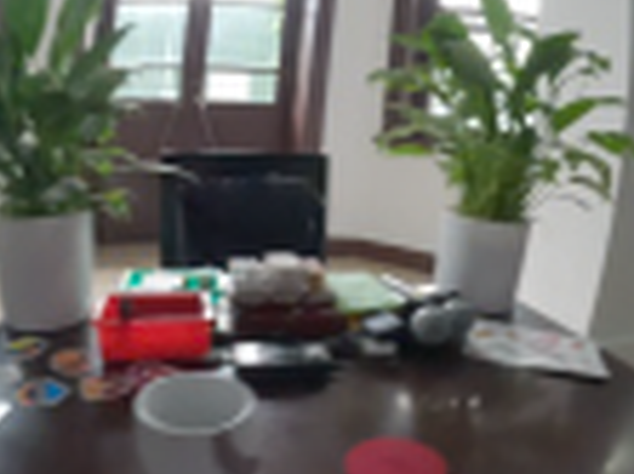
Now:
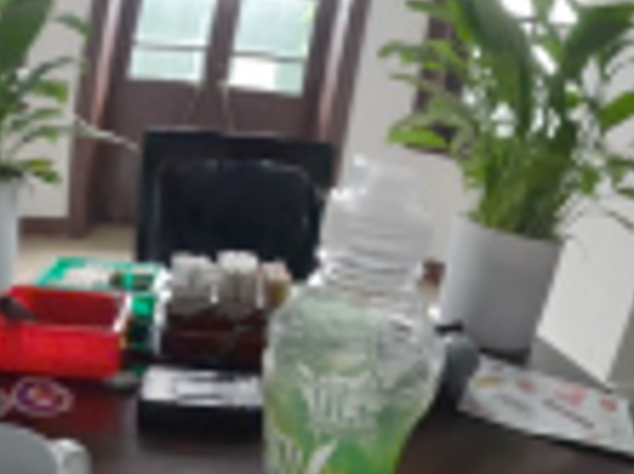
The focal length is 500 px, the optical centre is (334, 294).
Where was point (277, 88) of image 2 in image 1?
[251, 99]
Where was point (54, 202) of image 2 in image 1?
hidden
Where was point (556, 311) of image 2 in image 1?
[531, 279]
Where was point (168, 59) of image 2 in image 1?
[143, 79]
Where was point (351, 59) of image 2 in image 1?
[321, 66]
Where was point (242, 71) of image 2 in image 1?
[216, 85]
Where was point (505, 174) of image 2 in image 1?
[480, 173]
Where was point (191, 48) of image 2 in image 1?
[164, 66]
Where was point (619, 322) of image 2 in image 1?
[591, 288]
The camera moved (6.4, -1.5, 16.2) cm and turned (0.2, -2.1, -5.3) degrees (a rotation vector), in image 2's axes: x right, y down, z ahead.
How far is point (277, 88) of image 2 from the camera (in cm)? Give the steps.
Match in image 1: (251, 99)
Lens distortion: too large to triangulate
Depth by eye ~ 347.2 cm
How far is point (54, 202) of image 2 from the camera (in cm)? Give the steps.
Match in image 1: hidden, so can't triangulate
Depth by eye ~ 305.0 cm
